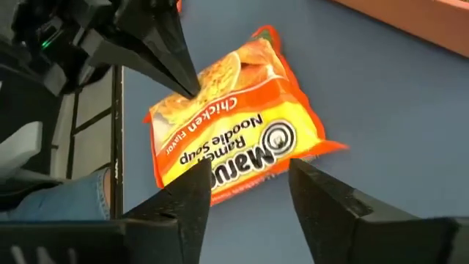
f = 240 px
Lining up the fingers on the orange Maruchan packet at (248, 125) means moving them 0.000 meters left and 0.003 meters up.
